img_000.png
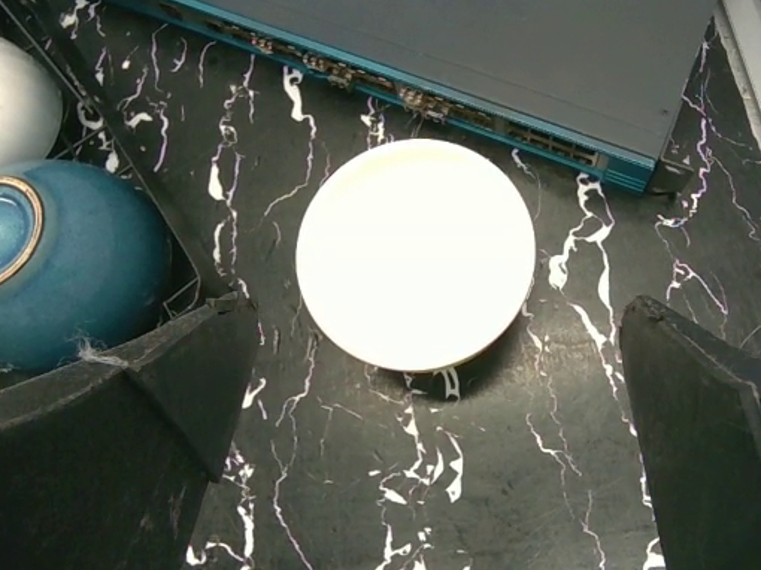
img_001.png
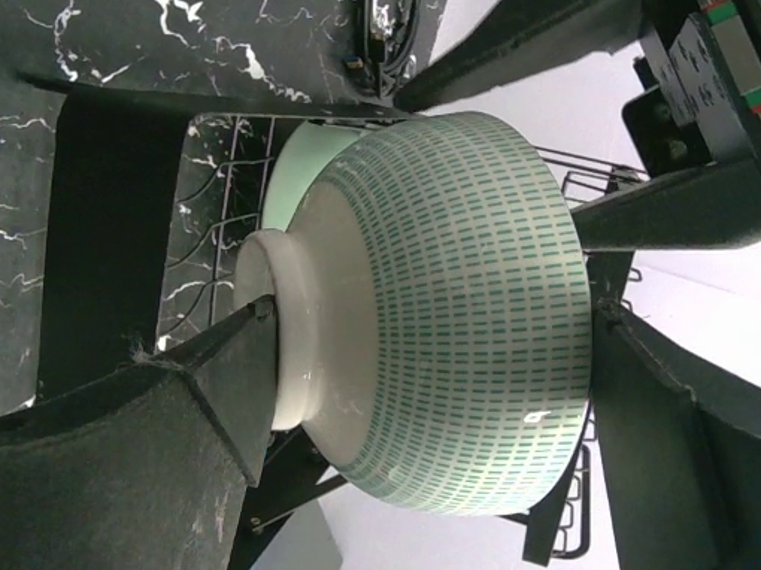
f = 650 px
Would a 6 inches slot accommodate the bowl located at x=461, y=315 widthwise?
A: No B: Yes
B
